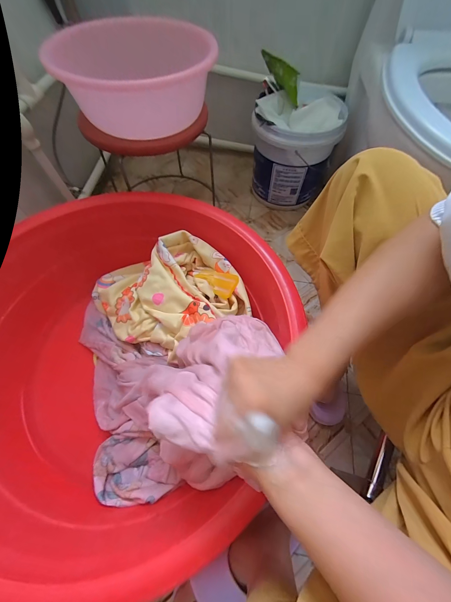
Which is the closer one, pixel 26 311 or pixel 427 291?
pixel 427 291

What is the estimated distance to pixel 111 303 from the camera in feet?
1.929

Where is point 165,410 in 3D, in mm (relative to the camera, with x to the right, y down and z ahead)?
(-64, 115, 256)

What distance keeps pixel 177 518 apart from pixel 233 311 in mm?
345

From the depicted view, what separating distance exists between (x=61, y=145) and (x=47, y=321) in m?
0.506

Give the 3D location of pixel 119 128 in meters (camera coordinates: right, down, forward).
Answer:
(-0.214, -0.349, 0.492)

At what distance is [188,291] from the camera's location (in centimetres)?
51.7

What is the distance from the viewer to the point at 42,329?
1.949 ft

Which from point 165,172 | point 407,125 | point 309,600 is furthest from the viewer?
point 165,172

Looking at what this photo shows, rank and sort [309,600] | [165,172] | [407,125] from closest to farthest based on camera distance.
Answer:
[309,600]
[407,125]
[165,172]

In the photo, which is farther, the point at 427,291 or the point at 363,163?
the point at 363,163

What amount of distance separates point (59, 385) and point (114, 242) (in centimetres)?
36.6

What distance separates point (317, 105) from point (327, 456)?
34.96 inches

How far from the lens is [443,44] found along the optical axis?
1.649ft

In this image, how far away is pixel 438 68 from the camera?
508mm

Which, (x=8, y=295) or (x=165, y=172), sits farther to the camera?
(x=165, y=172)

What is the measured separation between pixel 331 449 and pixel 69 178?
104.0 centimetres

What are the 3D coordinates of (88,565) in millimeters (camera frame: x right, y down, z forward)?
(-166, 320, 295)

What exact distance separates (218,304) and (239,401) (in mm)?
333

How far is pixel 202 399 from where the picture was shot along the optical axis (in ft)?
0.866

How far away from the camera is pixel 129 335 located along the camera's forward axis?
1.743ft

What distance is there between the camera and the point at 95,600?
262 mm

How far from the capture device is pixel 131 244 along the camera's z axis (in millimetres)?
629
